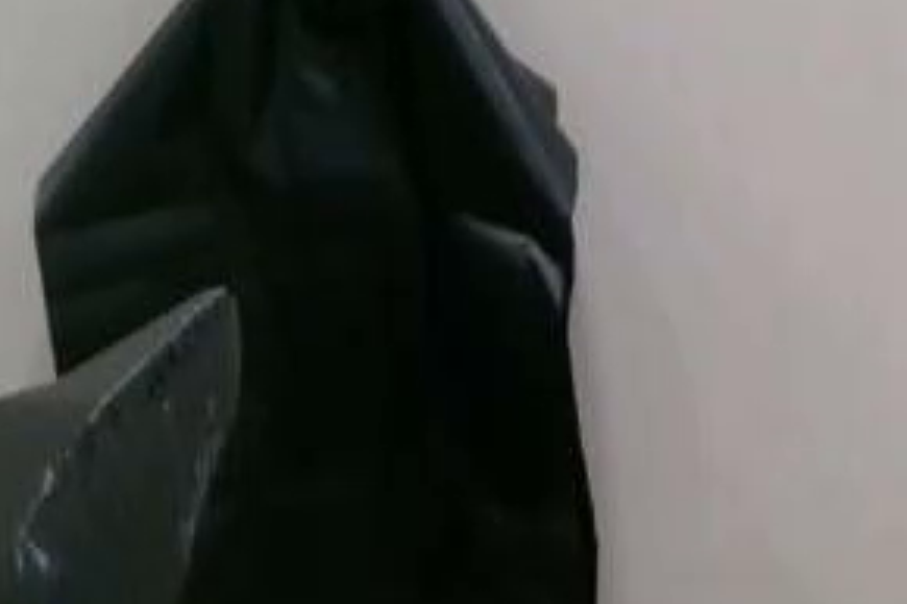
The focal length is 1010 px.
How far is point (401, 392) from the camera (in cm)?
54.6
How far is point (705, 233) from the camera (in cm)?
53.1
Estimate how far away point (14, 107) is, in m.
0.530
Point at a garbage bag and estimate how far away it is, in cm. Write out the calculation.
Location: (323, 142)
Opposite edges: (40, 258), (571, 228)
Size in pixels = sqrt((571 - 40)**2 + (258 - 228)**2) = 532 px
Real size ~ 24.9 cm
Depth = focal length * real size / size in pixels = 1010 * 24.9 / 532 = 47.3 cm
